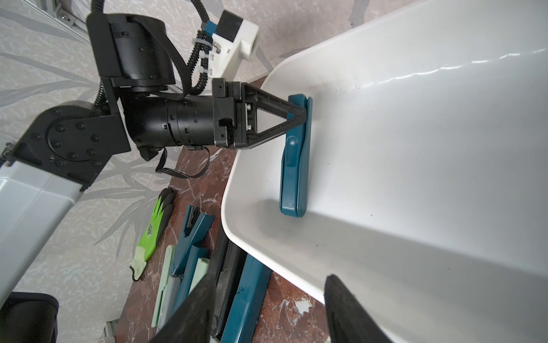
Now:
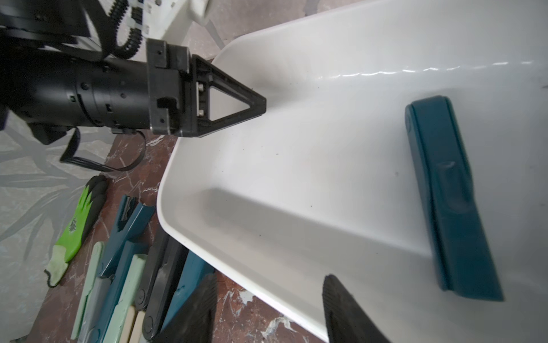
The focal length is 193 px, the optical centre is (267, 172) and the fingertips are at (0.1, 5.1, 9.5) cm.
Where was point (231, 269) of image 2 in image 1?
[296, 277]
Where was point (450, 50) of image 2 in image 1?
out of view
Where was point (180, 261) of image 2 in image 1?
[239, 266]
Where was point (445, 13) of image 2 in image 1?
out of view
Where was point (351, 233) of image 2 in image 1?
[421, 243]
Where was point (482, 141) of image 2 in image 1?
out of view
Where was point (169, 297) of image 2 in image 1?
[231, 299]
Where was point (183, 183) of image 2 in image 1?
[241, 195]
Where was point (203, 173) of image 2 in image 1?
[258, 185]
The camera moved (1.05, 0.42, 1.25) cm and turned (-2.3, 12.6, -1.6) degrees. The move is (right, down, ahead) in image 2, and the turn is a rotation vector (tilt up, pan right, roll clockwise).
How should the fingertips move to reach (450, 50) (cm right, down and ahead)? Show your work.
Same point in image 1: out of view, so can't triangulate
Depth by eye ≈ 18.3 cm
Right of the camera ≈ 17.5 cm
Down from the camera ≈ -10.9 cm
From the fingertips = (right, down, depth) - fingertips = (17.5, -10.9, 18.3) - (0.1, 5.1, 9.5) = (17.4, -16.0, 8.8) cm
Would closing now pinch that exact spot? no
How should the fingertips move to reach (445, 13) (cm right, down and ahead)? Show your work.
Same point in image 1: out of view, so can't triangulate
Depth by eye ≈ 16.5 cm
Right of the camera ≈ 15.3 cm
Down from the camera ≈ -12.8 cm
From the fingertips = (right, down, depth) - fingertips = (15.3, -12.8, 16.5) - (0.1, 5.1, 9.5) = (15.2, -17.9, 7.0) cm
Would closing now pinch that exact spot? no
